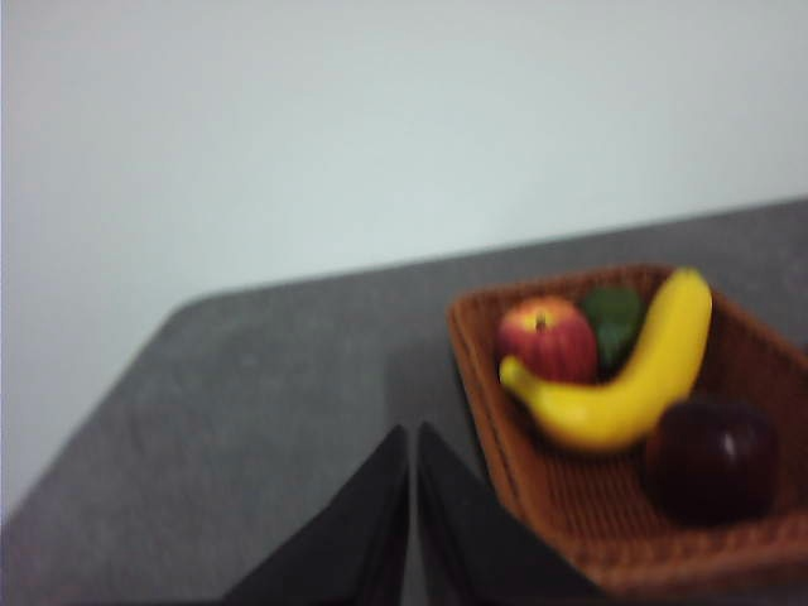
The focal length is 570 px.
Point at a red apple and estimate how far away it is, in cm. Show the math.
Position in the image: (543, 331)
Endpoints: (496, 339), (595, 339)
Apparent size = 595 - 496 = 99 px
Actual size ≈ 6.4 cm
Distance from the camera = focal length × actual size / apparent size = 570 × 6.4 / 99 = 36.8 cm
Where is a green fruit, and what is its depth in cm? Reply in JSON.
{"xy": [612, 309], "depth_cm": 41.7}
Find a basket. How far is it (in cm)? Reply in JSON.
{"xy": [587, 505], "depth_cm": 31.9}
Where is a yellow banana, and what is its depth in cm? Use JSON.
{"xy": [607, 417], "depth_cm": 32.7}
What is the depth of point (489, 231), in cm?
74.5
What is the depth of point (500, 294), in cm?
47.7
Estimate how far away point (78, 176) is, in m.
0.67
